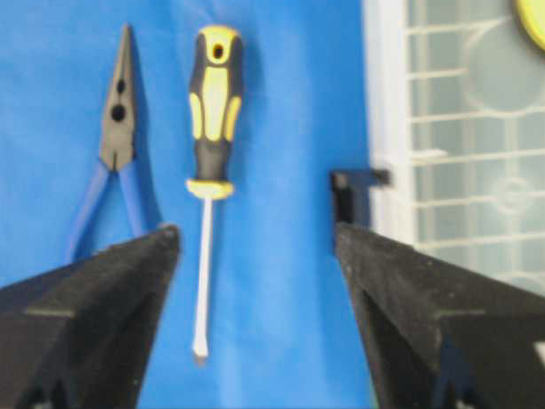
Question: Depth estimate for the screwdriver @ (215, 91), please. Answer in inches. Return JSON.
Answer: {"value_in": 11.0}

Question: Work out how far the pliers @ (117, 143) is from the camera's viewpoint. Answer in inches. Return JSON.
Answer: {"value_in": 11.8}

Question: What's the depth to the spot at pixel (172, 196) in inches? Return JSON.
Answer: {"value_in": 12.2}

